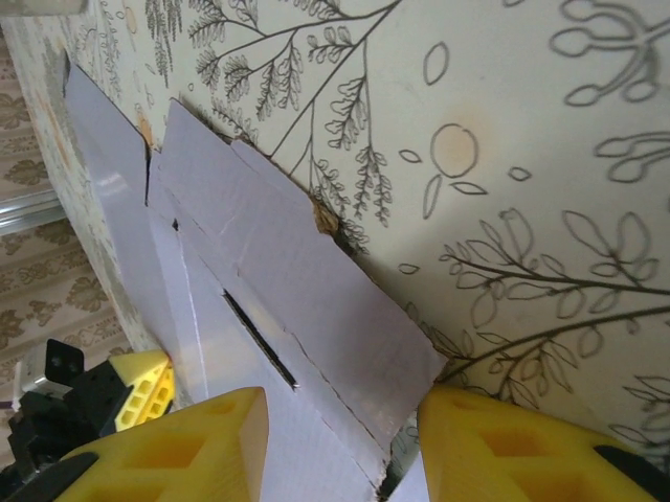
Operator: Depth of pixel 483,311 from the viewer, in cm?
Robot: Estimated at 7.5 centimetres.
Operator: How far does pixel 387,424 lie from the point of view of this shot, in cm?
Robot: The depth is 10.1 centimetres.
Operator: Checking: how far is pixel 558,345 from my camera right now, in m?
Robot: 0.065 metres from the camera.
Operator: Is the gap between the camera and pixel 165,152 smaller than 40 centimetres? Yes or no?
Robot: Yes.
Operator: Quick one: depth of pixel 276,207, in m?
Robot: The camera is 0.119 metres from pixel 276,207.
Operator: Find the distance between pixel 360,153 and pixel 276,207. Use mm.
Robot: Somewhere around 42 millimetres.
